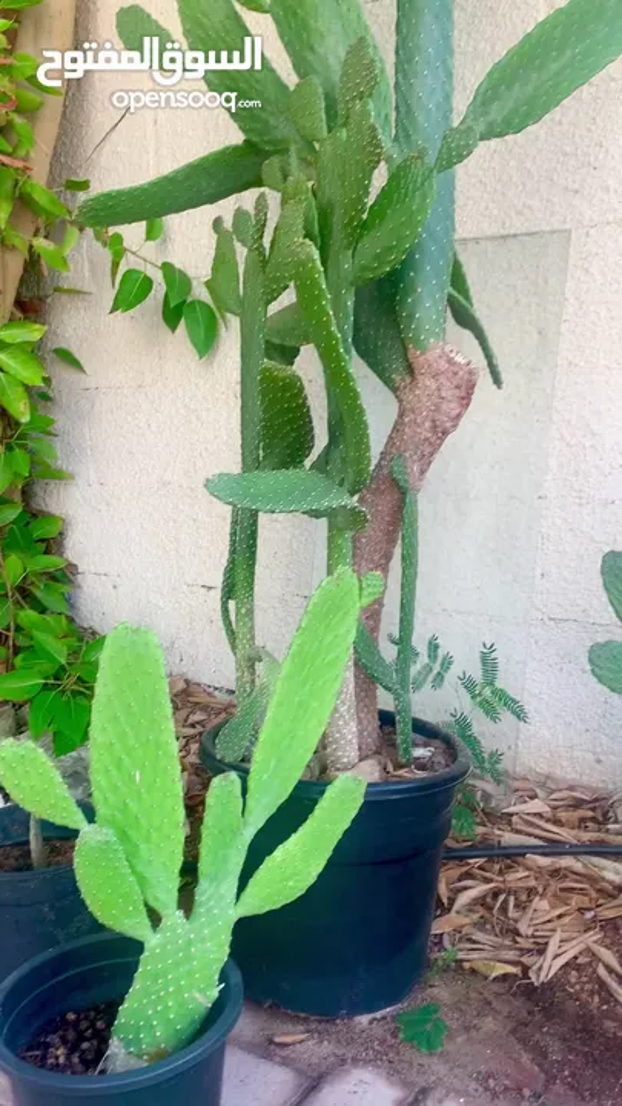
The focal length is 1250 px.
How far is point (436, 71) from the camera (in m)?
1.691
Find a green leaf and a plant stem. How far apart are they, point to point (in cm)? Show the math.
Green leaf: at (137, 764), depth ≈ 131.3 cm
Plant stem: at (404, 610), depth ≈ 176.7 cm
Offset in the image plane ≈ 34.4 cm
Depth offset = 176.7 − 131.3 = 45.4 cm
Distance = √(offset in the image plane² + depth offset²) = √(34.4² + 45.4²) = 57.0 cm
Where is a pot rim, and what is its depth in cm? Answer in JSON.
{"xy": [372, 790], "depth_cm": 162.7}
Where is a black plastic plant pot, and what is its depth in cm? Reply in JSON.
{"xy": [352, 896], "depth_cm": 167.3}
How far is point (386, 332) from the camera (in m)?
1.775
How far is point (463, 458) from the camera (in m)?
2.159
